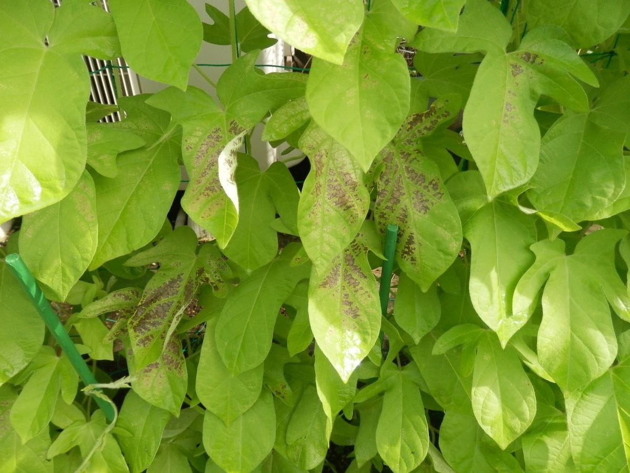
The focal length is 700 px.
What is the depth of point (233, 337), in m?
0.636
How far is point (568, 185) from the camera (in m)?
0.557
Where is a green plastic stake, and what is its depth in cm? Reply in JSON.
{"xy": [54, 326], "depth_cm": 62.3}
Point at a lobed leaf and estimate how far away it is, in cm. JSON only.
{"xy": [62, 239], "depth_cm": 54.5}
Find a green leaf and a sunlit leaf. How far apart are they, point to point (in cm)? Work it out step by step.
Green leaf: at (136, 185), depth ≈ 57.3 cm
Sunlit leaf: at (330, 198), depth ≈ 52.4 cm
Difference across the image ≈ 15.8 cm
Depth difference = 57.3 - 52.4 = 4.9 cm
Straight-line distance = √(difference across the image² + depth difference²) = √(15.8² + 4.9²) = 16.5 cm
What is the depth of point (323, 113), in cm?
45.5
